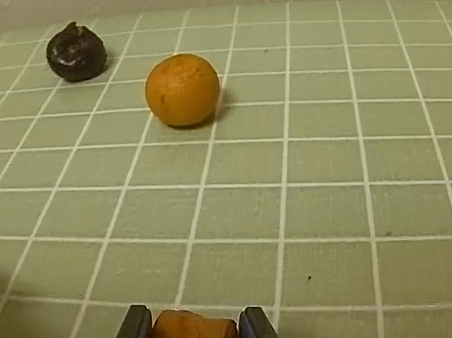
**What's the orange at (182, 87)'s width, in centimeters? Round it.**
4

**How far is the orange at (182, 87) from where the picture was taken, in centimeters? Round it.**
28

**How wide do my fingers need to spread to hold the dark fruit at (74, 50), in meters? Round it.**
0.04

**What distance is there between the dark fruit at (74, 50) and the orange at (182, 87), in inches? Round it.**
4

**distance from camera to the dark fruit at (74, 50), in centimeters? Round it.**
35

